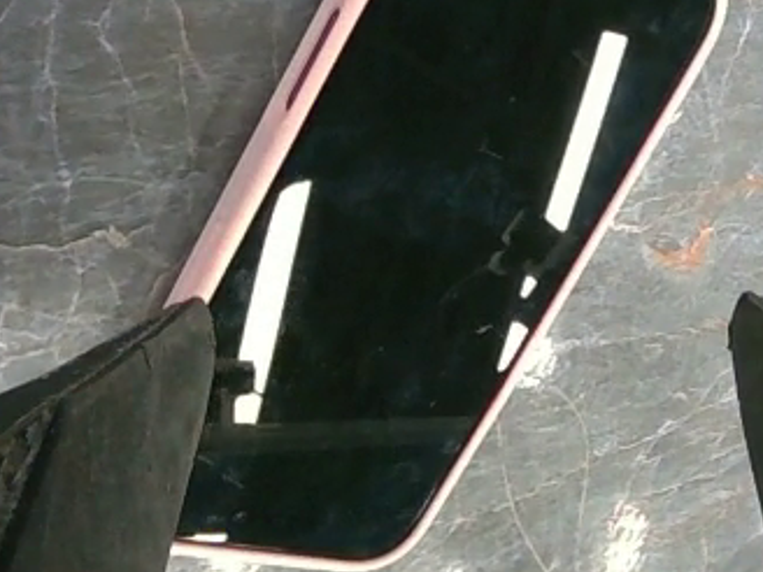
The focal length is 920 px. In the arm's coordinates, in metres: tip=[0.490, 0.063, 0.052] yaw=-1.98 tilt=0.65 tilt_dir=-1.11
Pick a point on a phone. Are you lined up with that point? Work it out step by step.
Phone: pixel (457, 182)
Going straight down, the gripper lands at: (406, 244)
Gap right in the image ~ 0.010 m
Gap up in the image ~ 0.011 m
Image right, in the arm's axes = (cos(yaw), sin(yaw)) = (cos(-1.98), sin(-1.98)) = (-0.398, -0.917)
Image up, in the arm's axes = (-sin(yaw), cos(yaw)) = (0.917, -0.398)
Move = gap right * image right + gap up * image up = 0.010 * (-0.398, -0.917) + 0.011 * (0.917, -0.398) = (0.006, -0.014) m
Goal = tip + move = (0.490, 0.063) + (0.006, -0.014) = (0.496, 0.049) m
Length of the move = sqrt(0.006**2 + (-0.014)**2) = 0.015 m
Lined up (within 0.02 m)? 0.015 < 0.02, so yes
